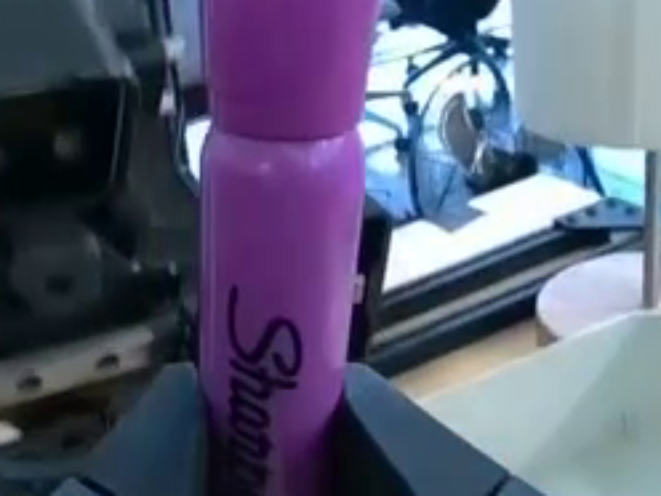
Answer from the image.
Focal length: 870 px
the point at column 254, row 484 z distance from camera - 9.1 cm.
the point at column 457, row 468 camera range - 7.8 cm.
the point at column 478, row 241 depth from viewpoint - 72.8 cm.
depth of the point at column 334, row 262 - 8.6 cm.
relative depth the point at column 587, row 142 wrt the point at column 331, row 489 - 39.1 cm.
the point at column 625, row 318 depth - 49.2 cm.
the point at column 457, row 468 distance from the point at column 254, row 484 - 2.4 cm.
